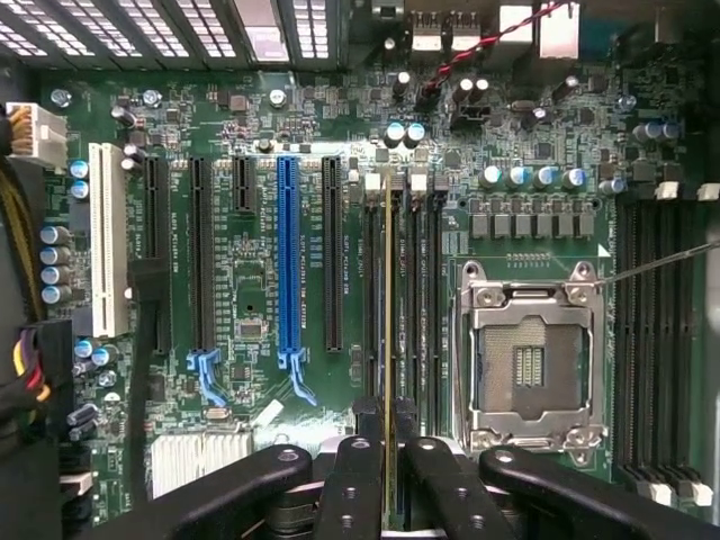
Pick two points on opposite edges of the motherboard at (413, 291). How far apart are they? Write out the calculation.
Real size ≈ 27.2 cm
Endpoints: (45, 298), (613, 288)
Size in pixels = √((613 − 45)² + (298 − 288)²) = 568 px
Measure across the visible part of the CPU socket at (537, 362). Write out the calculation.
Real size ≈ 7.3 cm
Endpoints: (458, 364), (604, 361)
Size in pixels = √((604 − 458)² + (364 − 361)²) = 146 px
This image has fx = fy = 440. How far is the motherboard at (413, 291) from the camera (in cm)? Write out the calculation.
Depth = focal length × real size ÷ size in pixels = 440 × 27.2 ÷ 568 = 21.1 cm
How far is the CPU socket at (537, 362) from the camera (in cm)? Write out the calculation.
Depth = focal length × real size ÷ size in pixels = 440 × 7.3 ÷ 146 = 22.0 cm
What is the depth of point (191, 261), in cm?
20.8
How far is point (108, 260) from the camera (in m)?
0.196
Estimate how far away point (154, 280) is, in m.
0.191
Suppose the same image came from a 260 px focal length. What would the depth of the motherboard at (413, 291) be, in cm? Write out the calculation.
Depth = focal length × real size ÷ size in pixels = 260 × 27.2 ÷ 568 = 12.5 cm
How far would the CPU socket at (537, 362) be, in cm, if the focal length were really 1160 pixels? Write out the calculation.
Depth = focal length × real size ÷ size in pixels = 1160 × 7.3 ÷ 146 = 58.0 cm
